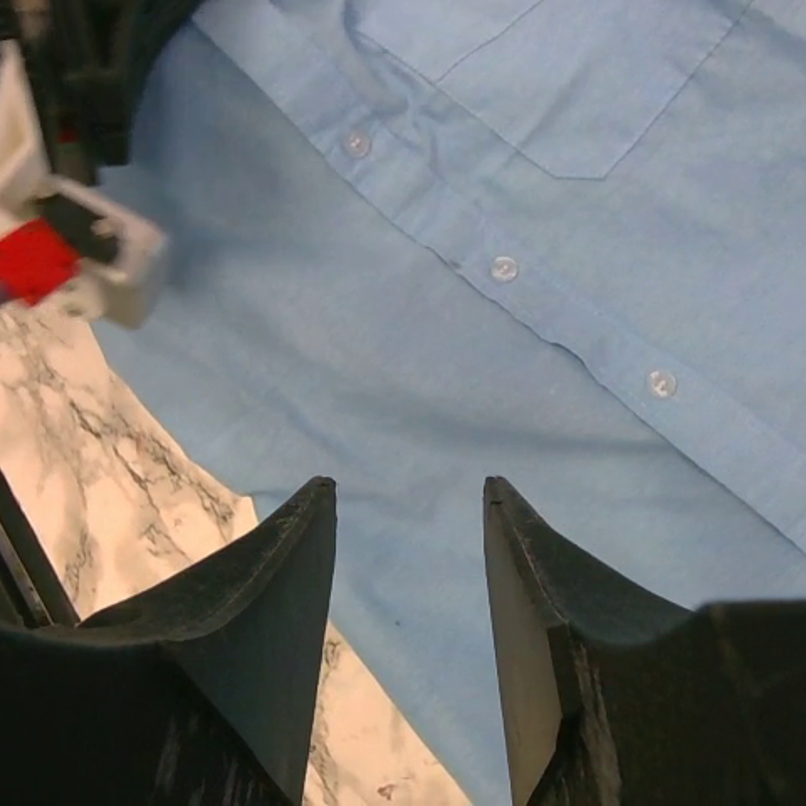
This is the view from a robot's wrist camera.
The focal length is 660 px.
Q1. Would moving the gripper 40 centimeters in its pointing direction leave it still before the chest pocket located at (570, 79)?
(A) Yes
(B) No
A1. B

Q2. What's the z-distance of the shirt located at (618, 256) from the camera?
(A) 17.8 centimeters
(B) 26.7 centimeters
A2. B

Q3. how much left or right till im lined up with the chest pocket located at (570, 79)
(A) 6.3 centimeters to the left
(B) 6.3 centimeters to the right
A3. B

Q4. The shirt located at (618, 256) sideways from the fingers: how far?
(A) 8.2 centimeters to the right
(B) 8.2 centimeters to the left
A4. A

